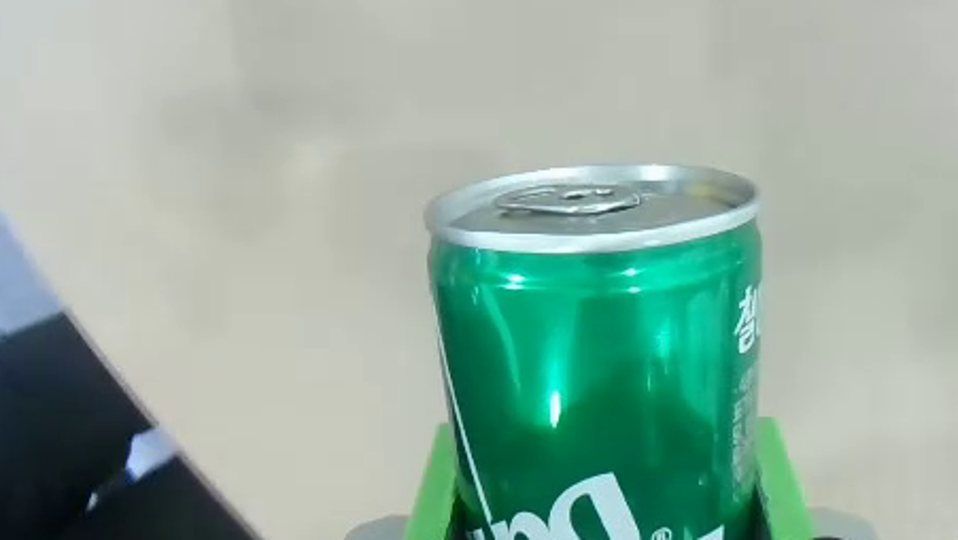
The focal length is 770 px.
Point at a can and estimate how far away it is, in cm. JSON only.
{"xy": [597, 288], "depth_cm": 9.9}
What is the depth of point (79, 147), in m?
0.28
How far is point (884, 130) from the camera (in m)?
0.25
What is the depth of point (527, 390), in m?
0.10
